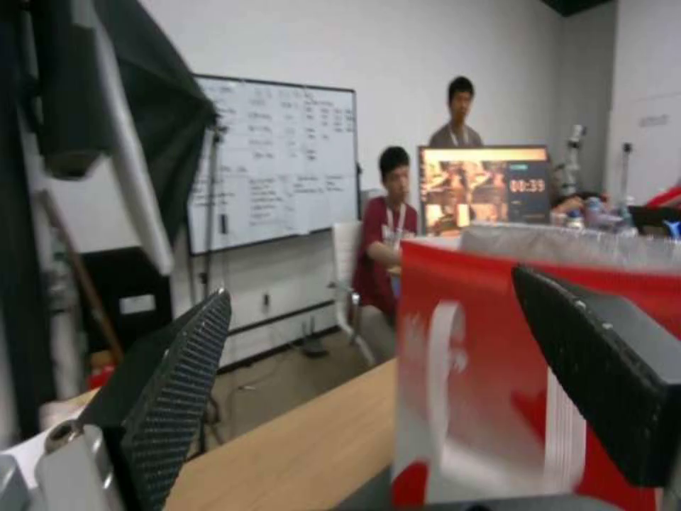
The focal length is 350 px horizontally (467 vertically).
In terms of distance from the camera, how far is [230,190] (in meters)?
2.340

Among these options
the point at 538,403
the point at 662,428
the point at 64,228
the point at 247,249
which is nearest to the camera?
the point at 662,428

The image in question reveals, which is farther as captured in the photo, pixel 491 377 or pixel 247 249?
pixel 247 249

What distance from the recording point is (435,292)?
0.358 m

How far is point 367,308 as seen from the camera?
2.024 meters

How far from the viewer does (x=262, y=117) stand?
2.422m

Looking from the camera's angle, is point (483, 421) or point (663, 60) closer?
point (483, 421)

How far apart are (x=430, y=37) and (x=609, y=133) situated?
250.9 centimetres

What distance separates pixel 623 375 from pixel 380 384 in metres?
0.764

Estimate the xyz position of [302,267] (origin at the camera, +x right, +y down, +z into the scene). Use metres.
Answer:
(-0.312, 0.062, 2.894)

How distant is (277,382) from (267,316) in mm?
456

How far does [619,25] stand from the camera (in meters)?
3.949

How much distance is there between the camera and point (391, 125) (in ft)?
10.549

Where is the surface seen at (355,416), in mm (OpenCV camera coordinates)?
(32, 240, 698)

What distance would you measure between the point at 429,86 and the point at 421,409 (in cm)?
347.7

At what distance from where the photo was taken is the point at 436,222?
1481 millimetres

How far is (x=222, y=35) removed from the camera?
7.627ft
